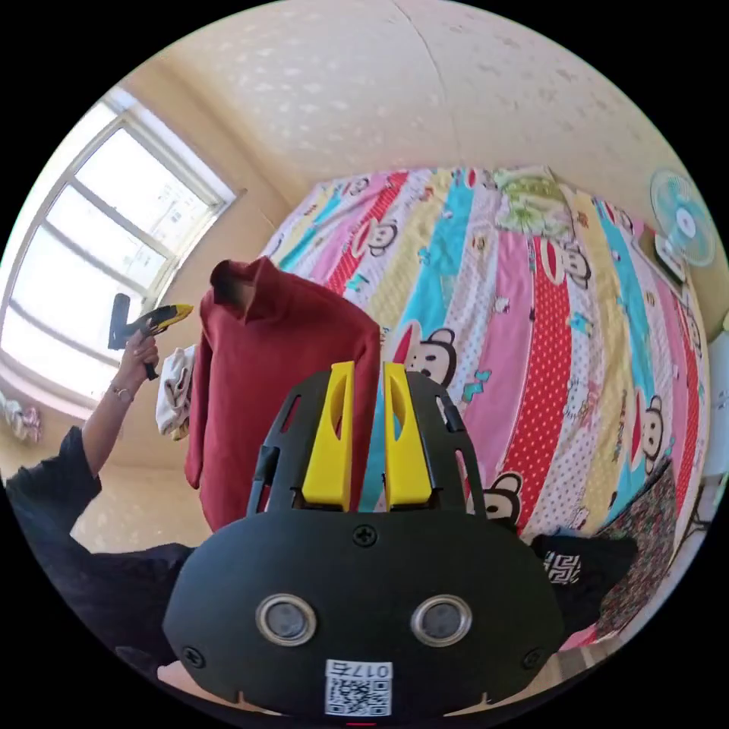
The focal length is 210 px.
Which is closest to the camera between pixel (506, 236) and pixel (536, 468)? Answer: Pixel (536, 468)
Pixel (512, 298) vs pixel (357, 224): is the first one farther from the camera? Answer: No
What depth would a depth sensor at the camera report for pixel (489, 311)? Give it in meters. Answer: About 0.420 meters
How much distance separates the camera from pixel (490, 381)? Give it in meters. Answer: About 0.377 meters
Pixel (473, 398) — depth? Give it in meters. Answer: About 0.382 meters
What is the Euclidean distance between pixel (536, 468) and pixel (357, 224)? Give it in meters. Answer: About 0.900 meters
